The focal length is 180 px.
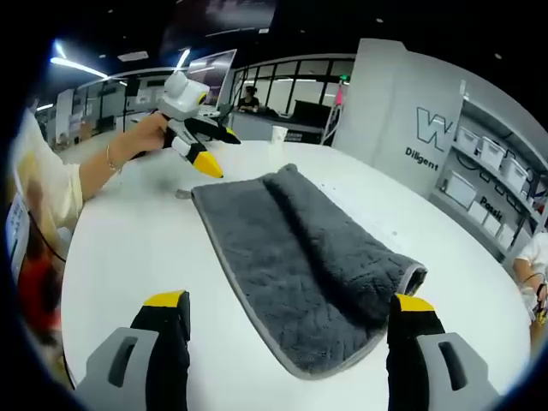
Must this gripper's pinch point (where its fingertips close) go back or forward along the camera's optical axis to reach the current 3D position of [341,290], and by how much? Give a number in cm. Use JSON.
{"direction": "forward", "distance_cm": 4.5}

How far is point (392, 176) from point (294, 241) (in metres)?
2.490

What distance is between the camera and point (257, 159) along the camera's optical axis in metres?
0.556

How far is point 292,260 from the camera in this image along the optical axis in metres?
0.218

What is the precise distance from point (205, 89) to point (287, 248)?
290mm

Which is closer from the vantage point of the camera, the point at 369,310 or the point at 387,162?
the point at 369,310

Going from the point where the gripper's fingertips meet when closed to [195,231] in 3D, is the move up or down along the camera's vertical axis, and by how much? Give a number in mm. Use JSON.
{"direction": "up", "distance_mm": 29}

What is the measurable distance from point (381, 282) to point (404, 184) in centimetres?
251.2

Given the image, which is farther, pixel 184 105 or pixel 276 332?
pixel 184 105

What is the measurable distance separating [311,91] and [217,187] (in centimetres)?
401.6

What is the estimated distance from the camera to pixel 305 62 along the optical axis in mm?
3114

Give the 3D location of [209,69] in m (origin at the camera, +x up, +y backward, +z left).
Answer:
(0.534, -0.470, 0.276)

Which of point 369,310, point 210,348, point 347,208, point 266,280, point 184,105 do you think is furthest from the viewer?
point 347,208

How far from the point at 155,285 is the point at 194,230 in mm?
105

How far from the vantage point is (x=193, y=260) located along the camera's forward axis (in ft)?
0.652

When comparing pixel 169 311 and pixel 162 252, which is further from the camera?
pixel 162 252

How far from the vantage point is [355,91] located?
2046 mm

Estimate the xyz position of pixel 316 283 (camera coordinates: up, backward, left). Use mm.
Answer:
(-80, -195, -37)

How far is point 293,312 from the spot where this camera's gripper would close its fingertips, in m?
0.052

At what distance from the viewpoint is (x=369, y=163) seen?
2319mm

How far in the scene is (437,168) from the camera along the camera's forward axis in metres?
1.653

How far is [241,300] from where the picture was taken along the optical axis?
0.171m

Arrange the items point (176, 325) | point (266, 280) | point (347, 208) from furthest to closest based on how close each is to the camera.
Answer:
point (347, 208)
point (266, 280)
point (176, 325)

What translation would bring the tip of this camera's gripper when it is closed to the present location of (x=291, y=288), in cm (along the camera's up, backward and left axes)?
(-2.5, -5.6, 0.3)

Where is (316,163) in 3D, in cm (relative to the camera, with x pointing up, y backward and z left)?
(19.4, -66.8, -12.4)

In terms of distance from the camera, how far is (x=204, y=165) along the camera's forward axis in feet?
0.790

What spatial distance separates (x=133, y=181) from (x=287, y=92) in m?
4.568
